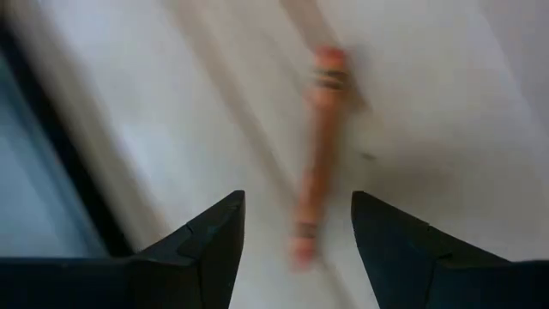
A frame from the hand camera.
* **nearer item, the lone red-orange crayon seen at column 317, row 159 vs the surface at column 16, row 85:** the lone red-orange crayon seen at column 317, row 159
* **dist the surface at column 16, row 85 to the lone red-orange crayon seen at column 317, row 159:** 155 mm
* **camera proximity the surface at column 516, row 69 vs the surface at column 194, row 266:** the surface at column 194, row 266
* **depth to the surface at column 184, row 155:** 125 mm
* **the surface at column 270, row 218 depth beyond the surface at column 416, row 169:** 20 mm
* **depth reading for the surface at column 389, row 189:** 102 mm
* **measured distance the surface at column 416, row 169 to the surface at column 184, row 155:** 95 mm
